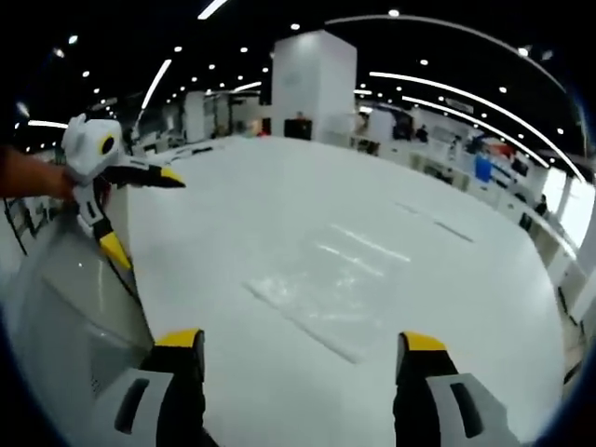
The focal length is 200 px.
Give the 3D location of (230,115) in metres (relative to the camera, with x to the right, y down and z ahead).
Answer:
(-1.750, -3.140, 4.185)

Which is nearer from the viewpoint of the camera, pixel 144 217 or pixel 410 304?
pixel 410 304

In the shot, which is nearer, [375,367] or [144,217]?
[375,367]

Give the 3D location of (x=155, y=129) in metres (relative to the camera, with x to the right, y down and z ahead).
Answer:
(-3.544, -2.663, 3.375)

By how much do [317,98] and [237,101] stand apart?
10.511 ft

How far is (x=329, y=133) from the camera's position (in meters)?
2.392

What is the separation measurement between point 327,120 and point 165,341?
2.752m

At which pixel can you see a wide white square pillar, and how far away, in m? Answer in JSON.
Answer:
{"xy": [313, 84], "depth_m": 1.945}

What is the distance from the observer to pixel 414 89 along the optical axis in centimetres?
324.5

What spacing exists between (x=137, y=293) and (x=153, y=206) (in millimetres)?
301

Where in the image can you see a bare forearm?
(29, 174)

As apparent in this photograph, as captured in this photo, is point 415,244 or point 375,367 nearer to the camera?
point 375,367

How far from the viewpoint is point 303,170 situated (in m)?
0.655

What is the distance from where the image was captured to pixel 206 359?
153 millimetres

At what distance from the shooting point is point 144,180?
0.707 ft

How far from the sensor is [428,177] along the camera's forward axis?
2.753 ft

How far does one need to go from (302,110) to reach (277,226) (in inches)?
99.44

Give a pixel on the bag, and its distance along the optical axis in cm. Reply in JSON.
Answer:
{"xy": [331, 289], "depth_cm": 24.4}

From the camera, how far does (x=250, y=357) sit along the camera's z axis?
0.164 m

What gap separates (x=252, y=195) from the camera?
46.5 centimetres
